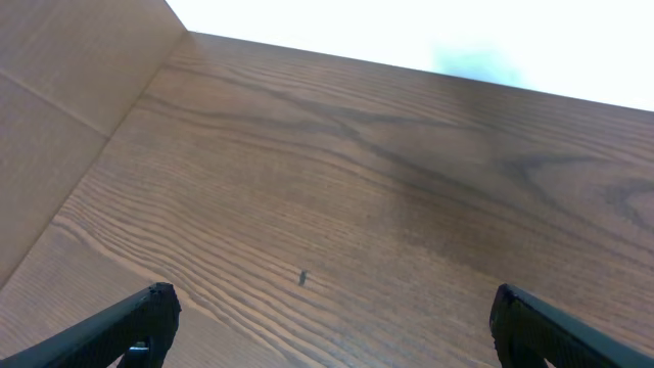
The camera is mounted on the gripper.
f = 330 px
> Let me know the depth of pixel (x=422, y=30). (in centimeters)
It's roughly 35.5 centimetres from the lens.
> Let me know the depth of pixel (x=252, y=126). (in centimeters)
It's roughly 43.0 centimetres from the lens.
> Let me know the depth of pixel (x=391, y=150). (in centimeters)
It's roughly 37.1 centimetres from the lens.
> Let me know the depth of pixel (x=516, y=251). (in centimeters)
It's roughly 30.1 centimetres from the lens.
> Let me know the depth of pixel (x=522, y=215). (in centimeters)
It's roughly 31.3 centimetres from the lens.
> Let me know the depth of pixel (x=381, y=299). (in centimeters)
It's roughly 31.0 centimetres from the lens.
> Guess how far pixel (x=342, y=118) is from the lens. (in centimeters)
About 40.4 centimetres.
